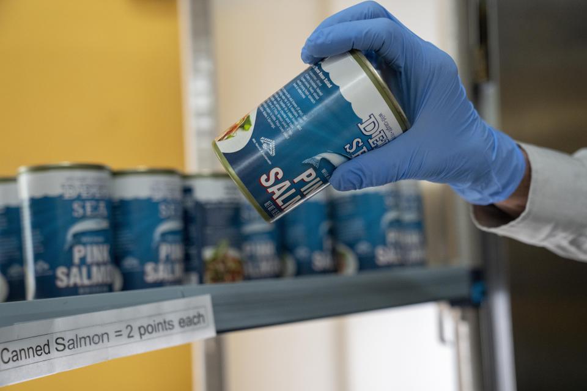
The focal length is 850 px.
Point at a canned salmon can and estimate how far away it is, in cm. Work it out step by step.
Position in the image: (308, 133)
Opposite edges: (236, 182), (381, 82)
Span in pixels = sqrt((381 - 236)^2 + (182 - 82)^2) = 176 px
Actual span ≈ 12.9 cm
Distance from the camera = focal length * actual span / span in pixels = 850 * 12.9 / 176 = 62.3 cm
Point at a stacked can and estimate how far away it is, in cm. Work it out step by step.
Position in the image: (66, 229)
Opposite edges: (64, 163), (68, 295)
Span in pixels = sqrt((68 - 64)^2 + (295 - 163)^2) = 132 px
Actual span ≈ 10.3 cm
Distance from the camera = focal length * actual span / span in pixels = 850 * 10.3 / 132 = 66.3 cm
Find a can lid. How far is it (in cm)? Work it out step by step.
Position in the image: (62, 167)
Opposite edges: (18, 168), (107, 166)
Span in pixels = sqrt((107 - 18)^2 + (168 - 166)^2) = 89 px
Actual span ≈ 7.0 cm
Distance from the camera = focal length * actual span / span in pixels = 850 * 7.0 / 89 = 66.9 cm
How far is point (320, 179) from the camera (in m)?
0.636
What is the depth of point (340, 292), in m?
0.768
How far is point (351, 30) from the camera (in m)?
0.635
